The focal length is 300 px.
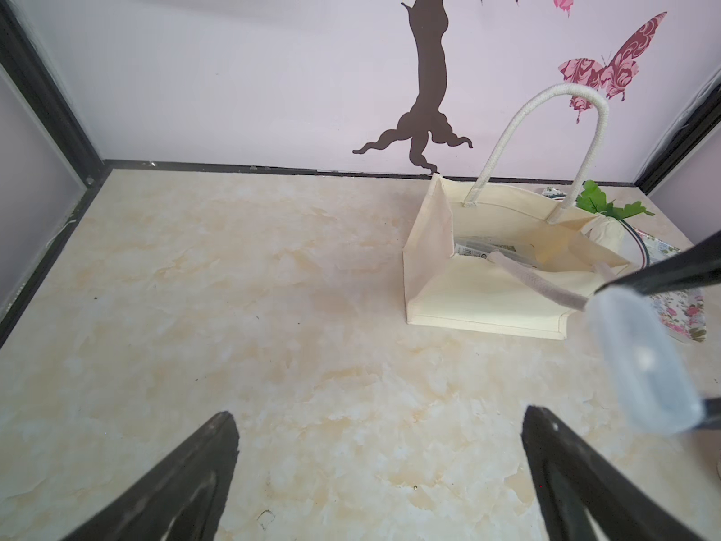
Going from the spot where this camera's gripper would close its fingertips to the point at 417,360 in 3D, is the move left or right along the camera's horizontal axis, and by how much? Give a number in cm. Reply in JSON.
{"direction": "right", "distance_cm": 6.7}

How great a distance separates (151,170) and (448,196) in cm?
49.7

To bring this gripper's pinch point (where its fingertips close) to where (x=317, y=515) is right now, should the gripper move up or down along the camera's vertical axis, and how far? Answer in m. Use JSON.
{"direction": "down", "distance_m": 0.164}

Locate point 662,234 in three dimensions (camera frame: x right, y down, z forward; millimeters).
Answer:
(625, -69, 587)

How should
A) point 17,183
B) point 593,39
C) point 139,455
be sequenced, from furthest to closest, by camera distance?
point 593,39
point 17,183
point 139,455

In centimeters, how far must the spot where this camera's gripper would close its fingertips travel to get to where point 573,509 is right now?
5.5

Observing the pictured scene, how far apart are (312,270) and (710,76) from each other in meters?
0.877

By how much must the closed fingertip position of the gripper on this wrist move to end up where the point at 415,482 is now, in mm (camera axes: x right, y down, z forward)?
(51, 153, 213)

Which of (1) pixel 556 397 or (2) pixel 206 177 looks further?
(2) pixel 206 177

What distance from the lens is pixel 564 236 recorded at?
0.377 metres

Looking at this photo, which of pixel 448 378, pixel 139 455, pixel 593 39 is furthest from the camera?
pixel 593 39

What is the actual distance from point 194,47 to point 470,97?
45.9 centimetres

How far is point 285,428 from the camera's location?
0.329 meters

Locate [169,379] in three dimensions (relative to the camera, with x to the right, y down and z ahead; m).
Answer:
(-0.207, 0.110, 0.346)

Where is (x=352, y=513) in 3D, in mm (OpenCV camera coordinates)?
(-7, 212, 292)

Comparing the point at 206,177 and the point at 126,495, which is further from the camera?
the point at 206,177

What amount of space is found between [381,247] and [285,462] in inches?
11.69

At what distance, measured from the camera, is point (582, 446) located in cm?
7.6

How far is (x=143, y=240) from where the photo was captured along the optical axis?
44.7 cm

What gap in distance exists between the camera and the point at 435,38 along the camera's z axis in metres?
0.467

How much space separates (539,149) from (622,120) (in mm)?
184

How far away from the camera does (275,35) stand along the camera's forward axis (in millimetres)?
440

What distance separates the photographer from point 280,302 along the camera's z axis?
412 millimetres

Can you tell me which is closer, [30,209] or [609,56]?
[30,209]

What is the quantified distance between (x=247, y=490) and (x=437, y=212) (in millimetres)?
329

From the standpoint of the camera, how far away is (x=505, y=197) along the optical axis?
35.1 centimetres

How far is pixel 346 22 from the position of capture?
0.439 meters
